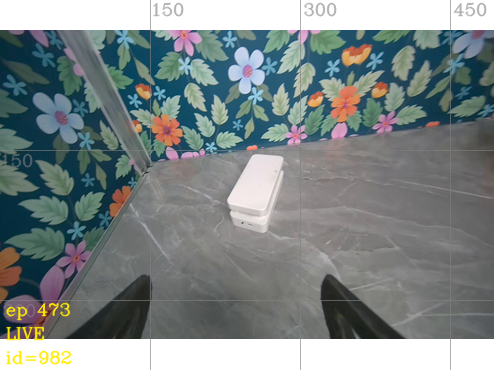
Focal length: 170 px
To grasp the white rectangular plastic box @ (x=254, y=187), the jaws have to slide right.
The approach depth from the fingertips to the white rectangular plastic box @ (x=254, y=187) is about 19.9 cm.
